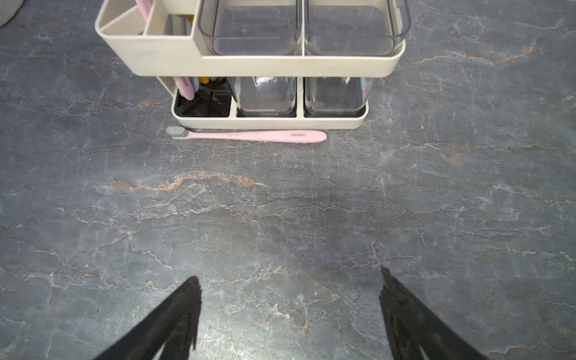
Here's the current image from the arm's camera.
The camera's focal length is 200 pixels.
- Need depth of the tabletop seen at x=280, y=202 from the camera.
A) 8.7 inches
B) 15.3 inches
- A)
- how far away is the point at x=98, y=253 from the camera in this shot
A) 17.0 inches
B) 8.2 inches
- B)
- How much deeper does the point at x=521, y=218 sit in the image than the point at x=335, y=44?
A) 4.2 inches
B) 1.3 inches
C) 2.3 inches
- C)
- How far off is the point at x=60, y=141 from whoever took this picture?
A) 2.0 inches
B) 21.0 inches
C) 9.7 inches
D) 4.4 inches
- C)
